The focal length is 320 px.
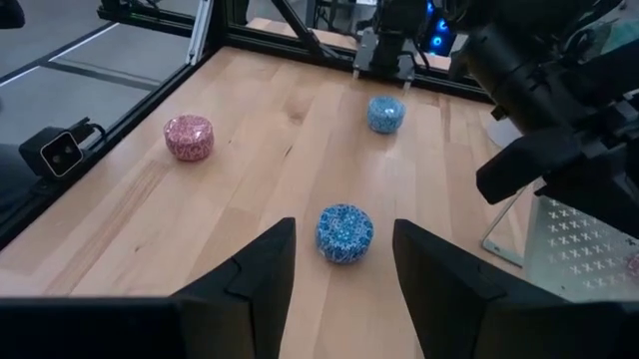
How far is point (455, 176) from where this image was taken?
487 mm

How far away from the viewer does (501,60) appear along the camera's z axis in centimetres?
26.6

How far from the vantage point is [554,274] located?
21.6cm

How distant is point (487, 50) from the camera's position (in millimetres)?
274

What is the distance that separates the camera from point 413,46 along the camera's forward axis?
656 millimetres

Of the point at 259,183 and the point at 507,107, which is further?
the point at 259,183

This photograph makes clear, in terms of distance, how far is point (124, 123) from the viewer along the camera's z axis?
0.474 metres

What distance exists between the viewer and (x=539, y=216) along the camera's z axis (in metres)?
0.254

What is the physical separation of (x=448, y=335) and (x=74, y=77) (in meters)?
2.507

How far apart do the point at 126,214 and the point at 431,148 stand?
1.461 feet

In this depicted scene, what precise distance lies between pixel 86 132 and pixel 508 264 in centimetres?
55.4

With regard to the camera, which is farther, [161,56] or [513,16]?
[161,56]

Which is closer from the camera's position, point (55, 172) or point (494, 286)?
point (494, 286)

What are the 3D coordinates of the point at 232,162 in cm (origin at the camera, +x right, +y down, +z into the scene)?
(-11.9, -2.2, 44.9)

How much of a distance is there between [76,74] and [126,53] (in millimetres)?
383

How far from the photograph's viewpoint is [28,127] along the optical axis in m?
1.600

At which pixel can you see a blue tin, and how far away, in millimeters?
(343, 231), 343 millimeters

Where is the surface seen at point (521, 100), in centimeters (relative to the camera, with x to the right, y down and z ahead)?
(16.4, -6.2, 25.8)
